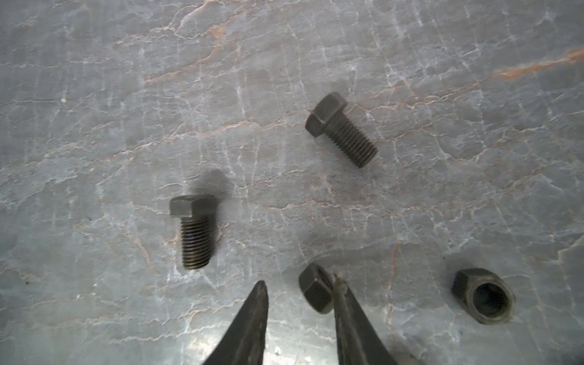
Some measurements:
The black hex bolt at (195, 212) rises 2.4 cm from the tabletop.
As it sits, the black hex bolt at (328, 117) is 2.4 cm tall.
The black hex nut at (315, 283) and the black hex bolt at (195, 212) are 7.5 cm apart.
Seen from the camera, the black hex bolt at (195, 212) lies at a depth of 11.6 cm.
